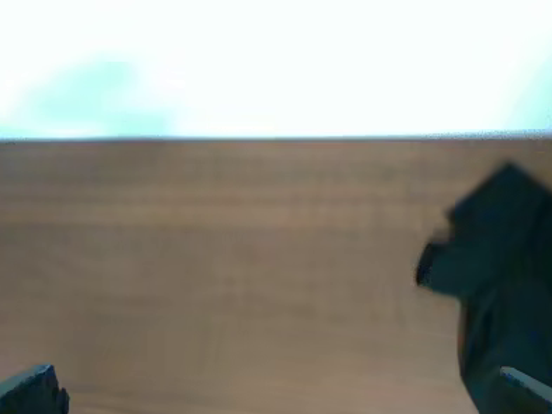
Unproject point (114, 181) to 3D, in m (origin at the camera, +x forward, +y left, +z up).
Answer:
(0.682, 0.242, 0.038)

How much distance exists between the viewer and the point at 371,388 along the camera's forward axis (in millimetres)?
510

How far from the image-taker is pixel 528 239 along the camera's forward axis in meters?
0.551

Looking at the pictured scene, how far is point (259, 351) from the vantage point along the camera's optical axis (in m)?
0.544

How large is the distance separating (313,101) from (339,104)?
0.112 ft

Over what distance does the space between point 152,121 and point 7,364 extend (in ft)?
1.251

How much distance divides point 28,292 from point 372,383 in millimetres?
468

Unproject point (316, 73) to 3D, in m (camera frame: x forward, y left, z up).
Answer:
(0.566, -0.050, 0.164)

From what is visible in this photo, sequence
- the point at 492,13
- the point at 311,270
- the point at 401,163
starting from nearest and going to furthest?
the point at 492,13 < the point at 311,270 < the point at 401,163

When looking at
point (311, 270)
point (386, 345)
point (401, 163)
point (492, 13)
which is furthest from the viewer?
point (401, 163)

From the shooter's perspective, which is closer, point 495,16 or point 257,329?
point 495,16

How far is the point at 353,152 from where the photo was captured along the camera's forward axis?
0.656 meters

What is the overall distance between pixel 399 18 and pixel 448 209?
251 mm

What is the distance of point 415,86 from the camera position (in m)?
0.572

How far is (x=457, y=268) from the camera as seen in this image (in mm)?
544

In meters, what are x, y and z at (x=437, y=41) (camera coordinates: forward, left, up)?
(0.508, -0.178, 0.182)

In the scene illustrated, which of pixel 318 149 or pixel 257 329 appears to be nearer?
pixel 257 329

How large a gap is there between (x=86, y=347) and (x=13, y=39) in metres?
0.388

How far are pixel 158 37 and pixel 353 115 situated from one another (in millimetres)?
273

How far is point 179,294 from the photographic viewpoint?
1.932ft

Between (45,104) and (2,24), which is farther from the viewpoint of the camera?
(45,104)

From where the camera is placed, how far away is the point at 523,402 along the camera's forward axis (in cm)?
8.1

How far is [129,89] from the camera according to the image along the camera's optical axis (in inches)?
24.20
